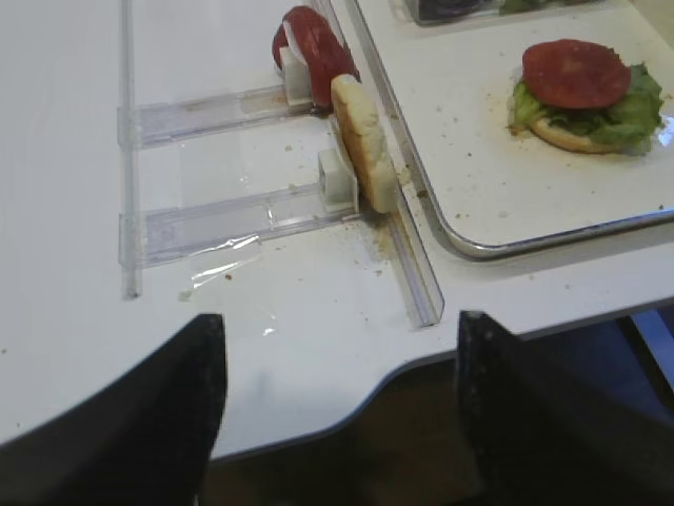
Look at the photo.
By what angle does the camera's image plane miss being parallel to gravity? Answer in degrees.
60°
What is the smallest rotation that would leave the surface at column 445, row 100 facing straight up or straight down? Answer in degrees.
0°
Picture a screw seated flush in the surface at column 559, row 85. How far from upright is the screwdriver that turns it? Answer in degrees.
19°
